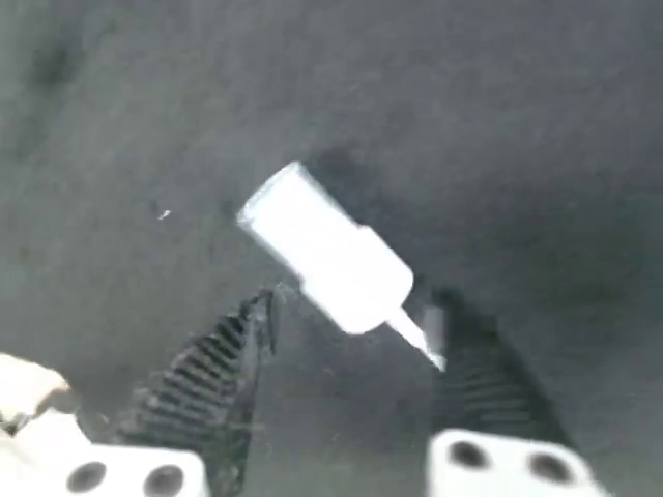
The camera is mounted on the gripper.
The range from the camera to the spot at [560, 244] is 12 cm.
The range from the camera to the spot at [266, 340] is 12 cm.
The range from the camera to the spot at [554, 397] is 14 cm.
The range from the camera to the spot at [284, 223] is 12 cm.
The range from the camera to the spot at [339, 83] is 11 cm.
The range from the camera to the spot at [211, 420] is 9 cm.
